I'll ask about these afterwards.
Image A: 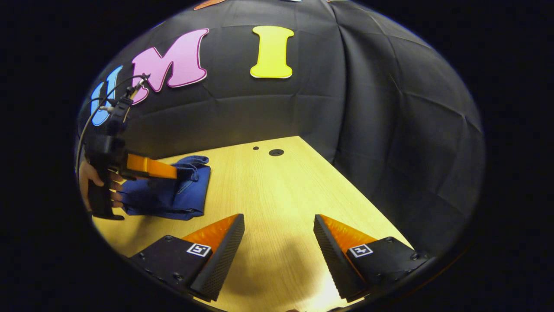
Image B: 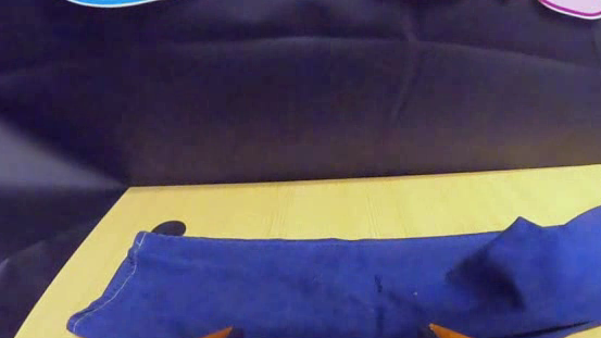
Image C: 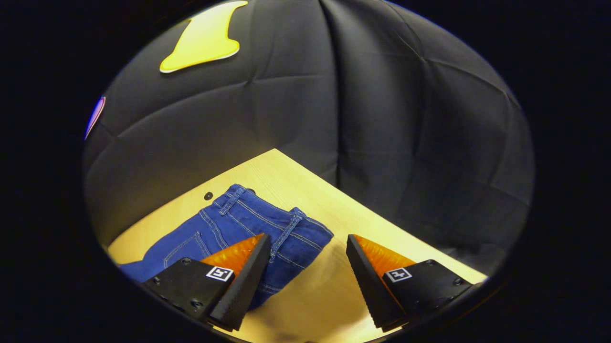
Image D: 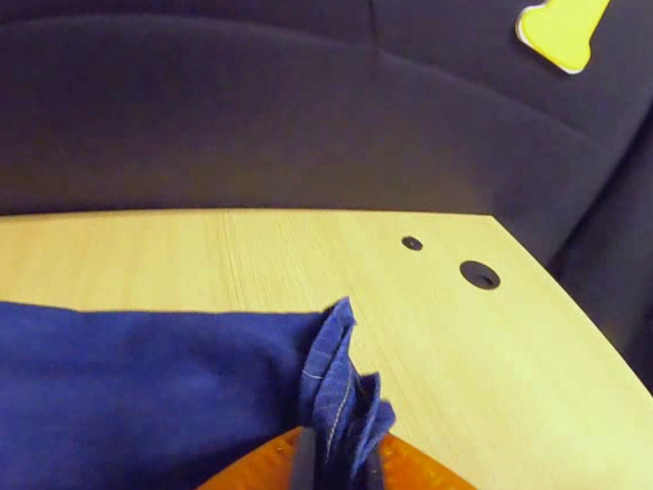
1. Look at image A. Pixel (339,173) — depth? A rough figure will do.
358 mm
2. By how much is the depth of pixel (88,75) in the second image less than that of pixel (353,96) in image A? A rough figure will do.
68 mm
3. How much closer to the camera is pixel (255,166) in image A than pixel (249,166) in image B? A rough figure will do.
111 mm
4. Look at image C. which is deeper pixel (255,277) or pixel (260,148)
pixel (260,148)
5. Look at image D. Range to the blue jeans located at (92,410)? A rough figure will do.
125 mm
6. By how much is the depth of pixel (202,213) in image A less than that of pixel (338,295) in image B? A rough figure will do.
88 mm
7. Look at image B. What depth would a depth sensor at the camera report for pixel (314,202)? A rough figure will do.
526 mm
